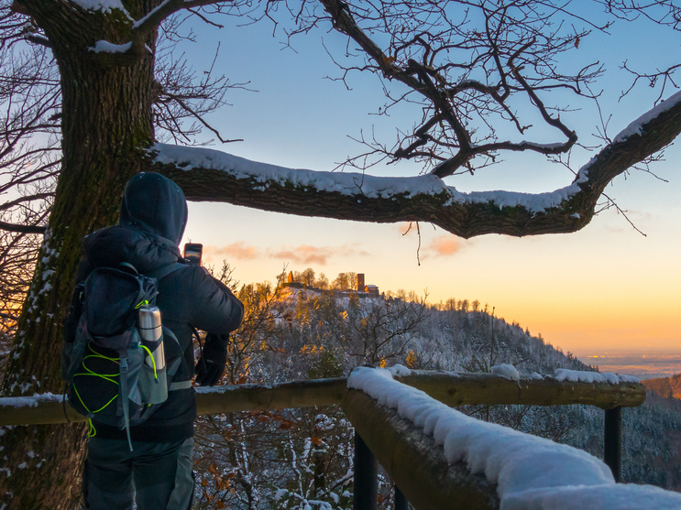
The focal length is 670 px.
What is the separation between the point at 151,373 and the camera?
7.79ft

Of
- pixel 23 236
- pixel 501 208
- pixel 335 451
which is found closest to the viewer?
pixel 501 208

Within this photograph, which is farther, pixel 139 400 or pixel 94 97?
pixel 94 97

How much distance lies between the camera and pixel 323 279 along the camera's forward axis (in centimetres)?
2055

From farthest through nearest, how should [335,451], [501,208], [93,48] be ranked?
1. [335,451]
2. [501,208]
3. [93,48]

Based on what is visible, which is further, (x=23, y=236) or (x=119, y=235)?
(x=23, y=236)

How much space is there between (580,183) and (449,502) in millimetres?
4306

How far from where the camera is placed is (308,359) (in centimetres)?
1838

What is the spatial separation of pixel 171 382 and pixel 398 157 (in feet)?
10.8

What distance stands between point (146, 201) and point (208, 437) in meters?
9.78

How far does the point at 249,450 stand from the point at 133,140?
949cm

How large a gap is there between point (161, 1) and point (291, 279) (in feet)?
26.4

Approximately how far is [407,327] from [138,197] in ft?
32.2

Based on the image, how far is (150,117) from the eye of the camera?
426 centimetres

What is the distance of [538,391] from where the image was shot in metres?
2.88

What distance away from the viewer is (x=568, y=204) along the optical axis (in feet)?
15.4

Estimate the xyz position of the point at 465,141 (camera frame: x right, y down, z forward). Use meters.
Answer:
(1.02, -0.91, 5.42)

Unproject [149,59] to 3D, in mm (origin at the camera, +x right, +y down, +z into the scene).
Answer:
(-1106, -1154, 4207)

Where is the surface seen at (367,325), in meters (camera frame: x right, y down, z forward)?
(0.56, 1.35, 12.73)

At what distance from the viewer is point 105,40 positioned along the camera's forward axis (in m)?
3.88

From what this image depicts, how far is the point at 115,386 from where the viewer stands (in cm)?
246

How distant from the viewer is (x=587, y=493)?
0.62 m

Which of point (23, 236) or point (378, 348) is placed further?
point (378, 348)
